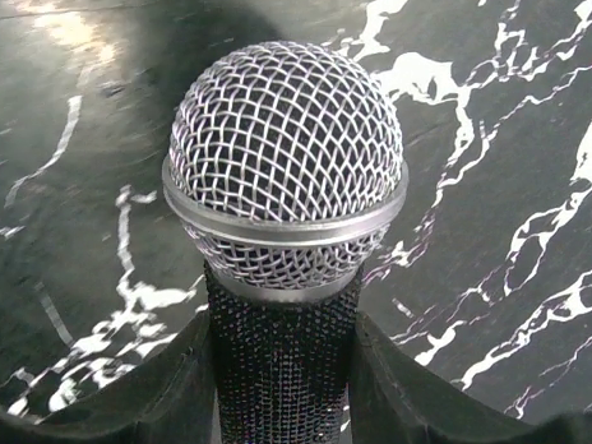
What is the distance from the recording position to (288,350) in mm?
114

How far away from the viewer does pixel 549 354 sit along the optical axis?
0.254 metres

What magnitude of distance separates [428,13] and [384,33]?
0.046ft

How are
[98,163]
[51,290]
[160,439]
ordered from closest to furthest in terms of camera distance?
[160,439]
[98,163]
[51,290]

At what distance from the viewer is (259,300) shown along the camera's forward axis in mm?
106

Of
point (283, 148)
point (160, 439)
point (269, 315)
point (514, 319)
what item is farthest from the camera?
point (514, 319)

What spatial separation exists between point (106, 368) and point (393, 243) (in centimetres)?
12.9

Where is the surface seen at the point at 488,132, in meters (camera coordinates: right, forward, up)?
(0.068, 0.180, 0.032)

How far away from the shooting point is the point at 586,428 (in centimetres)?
3.3

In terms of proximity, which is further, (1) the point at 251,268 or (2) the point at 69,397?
(2) the point at 69,397

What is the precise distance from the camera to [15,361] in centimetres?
19.4

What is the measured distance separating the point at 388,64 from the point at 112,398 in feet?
0.416

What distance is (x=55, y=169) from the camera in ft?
0.518

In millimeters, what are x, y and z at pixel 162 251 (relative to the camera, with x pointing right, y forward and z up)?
(-48, 181, -11)

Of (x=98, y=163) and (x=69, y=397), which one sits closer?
(x=98, y=163)

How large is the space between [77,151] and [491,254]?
0.537 feet

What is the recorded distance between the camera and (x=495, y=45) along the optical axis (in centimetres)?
16.4

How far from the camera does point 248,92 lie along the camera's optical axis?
9.0 centimetres

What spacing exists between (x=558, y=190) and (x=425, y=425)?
0.541ft

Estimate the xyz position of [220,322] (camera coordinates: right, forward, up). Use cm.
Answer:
(-1.8, 11.8, -2.4)

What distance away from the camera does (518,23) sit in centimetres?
16.1

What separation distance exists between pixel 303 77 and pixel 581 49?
4.95 inches

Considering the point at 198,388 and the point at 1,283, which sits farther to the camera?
the point at 1,283
